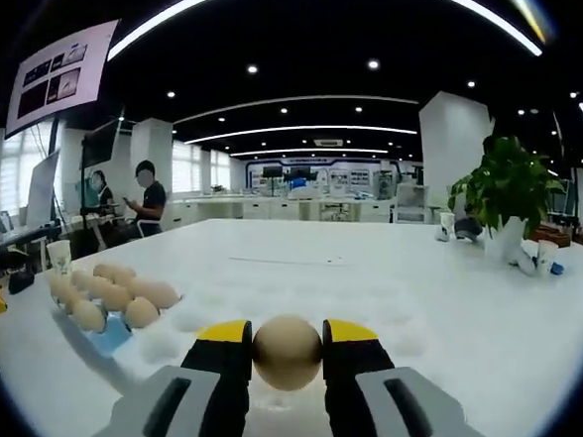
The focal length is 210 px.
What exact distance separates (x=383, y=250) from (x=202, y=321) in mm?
494

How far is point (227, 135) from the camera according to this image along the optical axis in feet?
17.537

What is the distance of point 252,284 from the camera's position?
28.1cm

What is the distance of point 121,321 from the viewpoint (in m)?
0.149

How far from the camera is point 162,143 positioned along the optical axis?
3.786m

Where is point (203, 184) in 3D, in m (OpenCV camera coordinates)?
(-2.640, -1.031, 5.880)

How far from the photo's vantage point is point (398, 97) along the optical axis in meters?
3.193

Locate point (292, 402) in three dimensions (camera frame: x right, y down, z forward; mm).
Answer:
(2, 124, 100)

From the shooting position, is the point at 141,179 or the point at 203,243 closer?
the point at 203,243

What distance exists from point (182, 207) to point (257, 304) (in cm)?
339.7

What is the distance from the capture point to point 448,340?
5.33 inches

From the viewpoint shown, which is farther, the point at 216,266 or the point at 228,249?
the point at 228,249

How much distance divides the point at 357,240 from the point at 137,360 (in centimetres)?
64.7

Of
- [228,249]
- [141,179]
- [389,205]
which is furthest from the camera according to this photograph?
[389,205]

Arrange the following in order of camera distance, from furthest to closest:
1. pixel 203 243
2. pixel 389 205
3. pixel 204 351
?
pixel 389 205, pixel 203 243, pixel 204 351

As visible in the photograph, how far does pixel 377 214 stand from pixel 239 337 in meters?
2.728

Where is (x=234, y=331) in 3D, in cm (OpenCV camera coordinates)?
(-2.7, 5.3, 8.5)

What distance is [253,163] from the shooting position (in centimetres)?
597.2

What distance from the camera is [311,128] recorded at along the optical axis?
5228 mm

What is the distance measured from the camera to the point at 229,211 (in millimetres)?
3830

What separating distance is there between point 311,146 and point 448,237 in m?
5.386

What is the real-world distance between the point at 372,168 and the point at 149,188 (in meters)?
5.256

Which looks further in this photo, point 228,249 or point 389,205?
point 389,205
